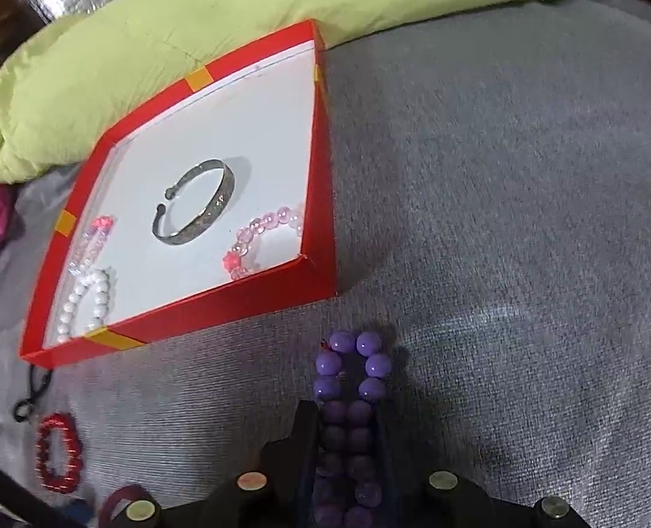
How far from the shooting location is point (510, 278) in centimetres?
12.7

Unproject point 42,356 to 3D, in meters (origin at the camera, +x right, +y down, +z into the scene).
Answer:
(-0.203, 0.057, 0.199)

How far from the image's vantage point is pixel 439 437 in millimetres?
107

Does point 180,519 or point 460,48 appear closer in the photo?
point 180,519

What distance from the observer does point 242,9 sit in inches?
10.61

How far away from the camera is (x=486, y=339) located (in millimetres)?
118

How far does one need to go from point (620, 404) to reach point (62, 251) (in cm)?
39.6

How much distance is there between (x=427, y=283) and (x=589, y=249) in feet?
0.23

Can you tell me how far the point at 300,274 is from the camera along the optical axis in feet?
0.44

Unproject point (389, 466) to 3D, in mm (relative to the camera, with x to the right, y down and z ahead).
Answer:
(16, 50, 80)

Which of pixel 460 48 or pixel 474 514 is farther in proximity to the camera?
pixel 460 48

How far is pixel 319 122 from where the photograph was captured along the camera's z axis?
0.18m

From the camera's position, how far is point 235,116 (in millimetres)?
265

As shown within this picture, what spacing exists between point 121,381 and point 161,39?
0.31m

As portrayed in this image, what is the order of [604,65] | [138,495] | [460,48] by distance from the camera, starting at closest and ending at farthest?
[138,495] → [604,65] → [460,48]

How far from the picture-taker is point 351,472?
0.338ft

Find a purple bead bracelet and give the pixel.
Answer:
[351, 373]

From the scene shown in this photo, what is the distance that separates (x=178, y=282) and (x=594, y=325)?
0.646 ft
